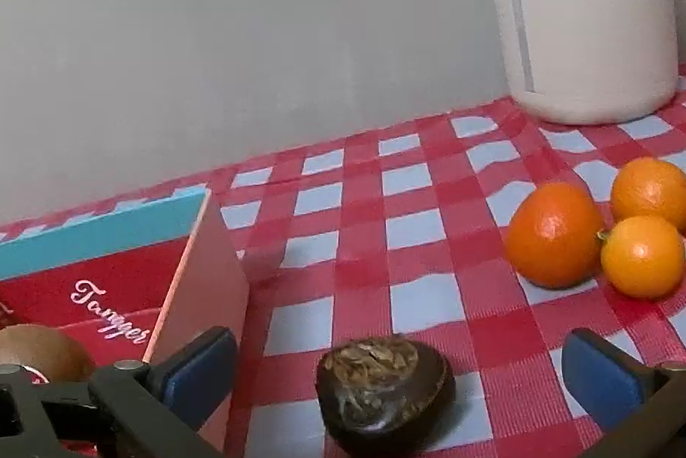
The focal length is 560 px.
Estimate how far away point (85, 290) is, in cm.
26.1
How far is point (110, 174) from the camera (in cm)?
49.5
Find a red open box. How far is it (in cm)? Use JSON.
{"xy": [104, 304], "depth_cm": 26.5}
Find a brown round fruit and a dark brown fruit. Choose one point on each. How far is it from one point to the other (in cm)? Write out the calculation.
Brown round fruit: pixel (29, 351), depth ≈ 16.9 cm
Dark brown fruit: pixel (384, 394), depth ≈ 15.7 cm
Difference in the image plane ≈ 13.3 cm
Depth difference = 16.9 - 15.7 = 1.2 cm
Straight-line distance = √(difference in the image plane² + depth difference²) = √(13.3² + 1.2²) = 13.4 cm
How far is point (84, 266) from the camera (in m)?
0.256
